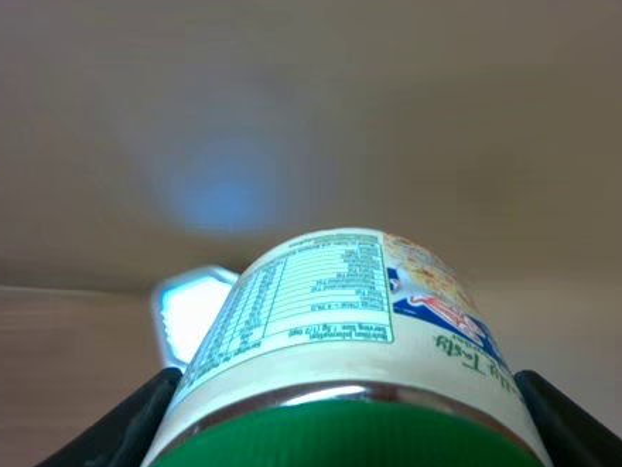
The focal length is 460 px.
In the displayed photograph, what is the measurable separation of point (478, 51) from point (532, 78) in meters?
0.045

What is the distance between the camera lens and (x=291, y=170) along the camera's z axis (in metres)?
0.419

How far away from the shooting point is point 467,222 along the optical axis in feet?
1.524

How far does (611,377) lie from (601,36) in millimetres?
312

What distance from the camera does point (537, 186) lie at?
1.338 ft

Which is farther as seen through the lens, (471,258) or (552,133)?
(471,258)

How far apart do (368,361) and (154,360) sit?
546mm

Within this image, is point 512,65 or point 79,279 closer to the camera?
point 512,65

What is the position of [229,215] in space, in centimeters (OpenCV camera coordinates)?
(-8.2, -1.9, 48.9)

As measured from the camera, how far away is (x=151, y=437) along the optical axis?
2.88 inches

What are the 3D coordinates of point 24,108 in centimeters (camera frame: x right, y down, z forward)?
(-22.7, -10.1, 39.1)

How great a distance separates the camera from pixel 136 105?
374mm

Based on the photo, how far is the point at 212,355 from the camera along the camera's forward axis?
0.265ft

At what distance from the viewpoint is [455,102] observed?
13.19 inches

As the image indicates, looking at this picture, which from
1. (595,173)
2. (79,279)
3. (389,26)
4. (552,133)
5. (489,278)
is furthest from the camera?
(79,279)

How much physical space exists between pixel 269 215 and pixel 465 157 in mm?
207

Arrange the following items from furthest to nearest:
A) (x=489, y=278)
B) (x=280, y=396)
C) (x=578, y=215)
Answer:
1. (x=489, y=278)
2. (x=578, y=215)
3. (x=280, y=396)

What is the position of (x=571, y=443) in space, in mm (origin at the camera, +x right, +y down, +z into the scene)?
(37, 30, 62)

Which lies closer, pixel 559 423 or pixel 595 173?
pixel 559 423

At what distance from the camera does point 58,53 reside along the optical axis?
1.135 feet

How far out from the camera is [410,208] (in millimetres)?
451

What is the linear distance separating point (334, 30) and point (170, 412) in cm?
28.4

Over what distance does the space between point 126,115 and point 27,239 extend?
279mm
